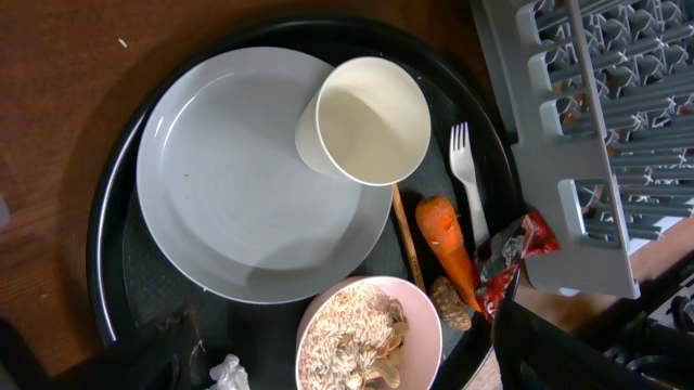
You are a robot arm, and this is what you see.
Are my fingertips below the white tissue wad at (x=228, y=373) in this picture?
No

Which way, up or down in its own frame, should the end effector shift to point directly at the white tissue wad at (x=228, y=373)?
Down

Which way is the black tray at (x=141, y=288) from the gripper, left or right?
Left

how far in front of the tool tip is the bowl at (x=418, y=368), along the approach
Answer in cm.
12.6 cm

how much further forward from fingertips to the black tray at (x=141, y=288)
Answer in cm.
11.9 cm

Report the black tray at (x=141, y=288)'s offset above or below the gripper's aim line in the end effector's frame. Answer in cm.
Down 9.3 cm

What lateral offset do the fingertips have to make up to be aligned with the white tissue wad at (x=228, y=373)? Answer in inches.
Left 3.3 in

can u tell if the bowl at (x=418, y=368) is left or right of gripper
Right

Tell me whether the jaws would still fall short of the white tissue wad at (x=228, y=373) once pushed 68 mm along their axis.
Yes

